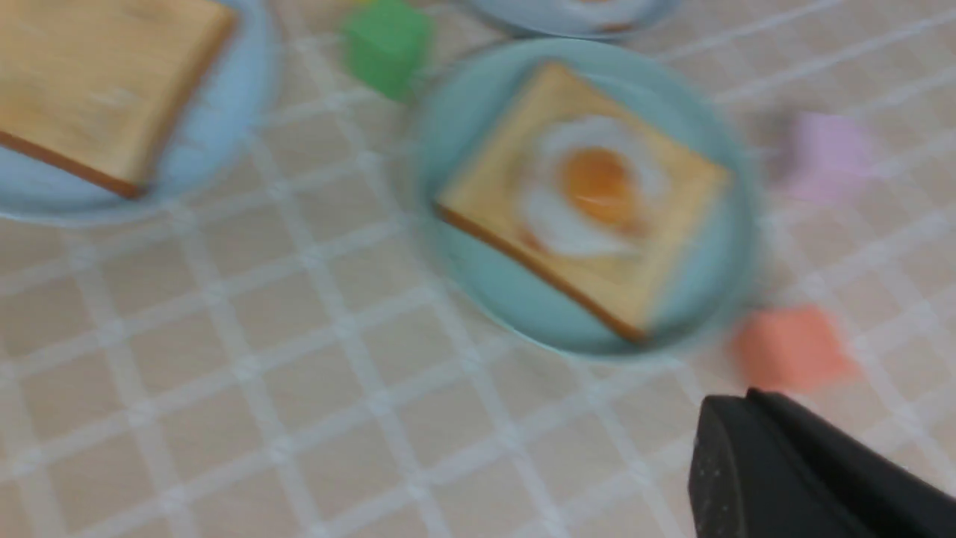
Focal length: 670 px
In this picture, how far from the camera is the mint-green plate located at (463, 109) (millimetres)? 374 millimetres.
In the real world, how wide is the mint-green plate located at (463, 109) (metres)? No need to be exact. 0.19 metres.
